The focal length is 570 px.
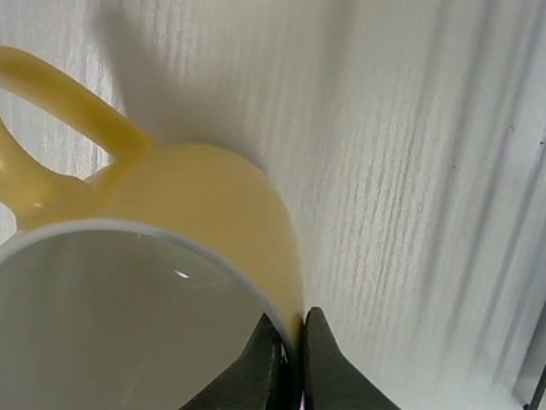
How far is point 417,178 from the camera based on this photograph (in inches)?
8.79

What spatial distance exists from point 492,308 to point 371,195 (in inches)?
3.13

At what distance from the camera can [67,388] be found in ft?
0.50

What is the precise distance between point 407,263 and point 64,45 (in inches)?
6.05

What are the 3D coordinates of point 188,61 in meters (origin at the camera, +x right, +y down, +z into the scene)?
(-0.030, -0.050, 0.205)

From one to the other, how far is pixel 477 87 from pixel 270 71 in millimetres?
77

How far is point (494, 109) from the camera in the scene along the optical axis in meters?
0.21

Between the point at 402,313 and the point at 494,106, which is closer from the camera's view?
the point at 494,106

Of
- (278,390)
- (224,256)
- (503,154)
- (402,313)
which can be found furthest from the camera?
(402,313)

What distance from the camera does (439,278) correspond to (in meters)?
0.24

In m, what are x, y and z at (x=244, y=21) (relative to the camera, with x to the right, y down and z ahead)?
(-0.010, -0.063, 0.201)

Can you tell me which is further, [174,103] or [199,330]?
[174,103]

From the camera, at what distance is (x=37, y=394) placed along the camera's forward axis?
0.14m

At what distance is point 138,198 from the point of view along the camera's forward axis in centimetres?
12.2

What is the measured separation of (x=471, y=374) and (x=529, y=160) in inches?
4.07

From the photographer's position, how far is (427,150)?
219 mm

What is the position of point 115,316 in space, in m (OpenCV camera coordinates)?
(-0.047, 0.033, 0.171)

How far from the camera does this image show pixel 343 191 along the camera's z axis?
22.4cm

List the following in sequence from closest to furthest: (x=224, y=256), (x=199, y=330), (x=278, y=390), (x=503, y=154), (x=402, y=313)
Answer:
(x=278, y=390), (x=224, y=256), (x=199, y=330), (x=503, y=154), (x=402, y=313)

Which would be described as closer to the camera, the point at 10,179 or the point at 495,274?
the point at 10,179

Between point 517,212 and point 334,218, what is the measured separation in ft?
0.25

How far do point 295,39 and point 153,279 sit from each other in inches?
3.78

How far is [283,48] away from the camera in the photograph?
20.5 centimetres
